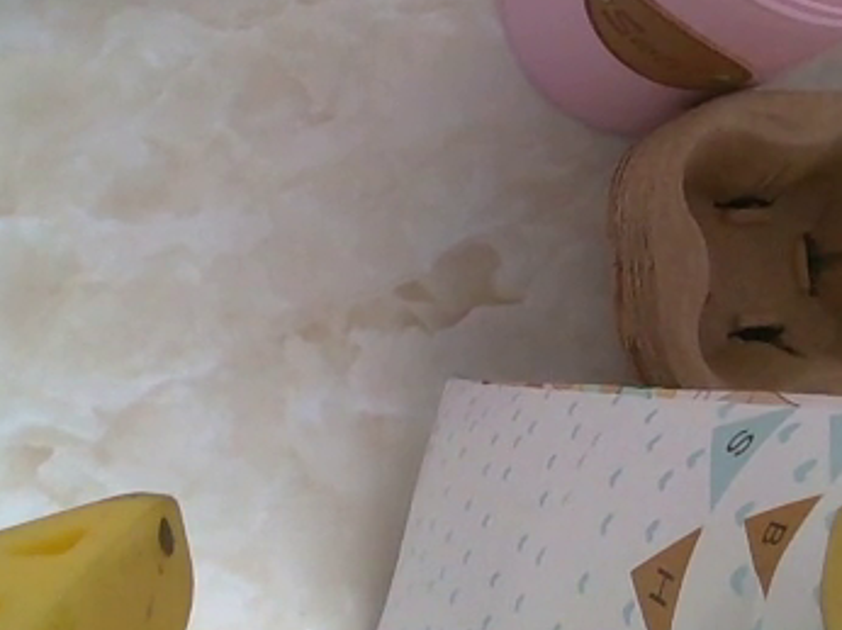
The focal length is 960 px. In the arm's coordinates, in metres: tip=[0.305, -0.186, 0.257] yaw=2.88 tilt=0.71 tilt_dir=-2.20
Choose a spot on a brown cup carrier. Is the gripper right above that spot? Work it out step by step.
Brown cup carrier: at (816, 244)
Spot straight below the gripper: (293, 435)
Error right in the picture ~ 0.174 m
Error up in the picture ~ 0.066 m
Picture right, in the arm's axes = (cos(yaw), sin(yaw)) = (cos(2.88), sin(2.88)) = (-0.966, 0.259)
Picture up, in the arm's axes = (-sin(yaw), cos(yaw)) = (-0.259, -0.966)
Move = error right * picture right + error up * picture up = 0.174 * (-0.966, 0.259) + 0.066 * (-0.259, -0.966) = (-0.185, -0.019) m
Goal = tip + move = (0.305, -0.186) + (-0.185, -0.019) = (0.120, -0.205) m
Distance to move = sqrt((-0.185)**2 + (-0.019)**2) = 0.186 m
Lined up (within 0.02 m)? 0.186 >= 0.02, so no
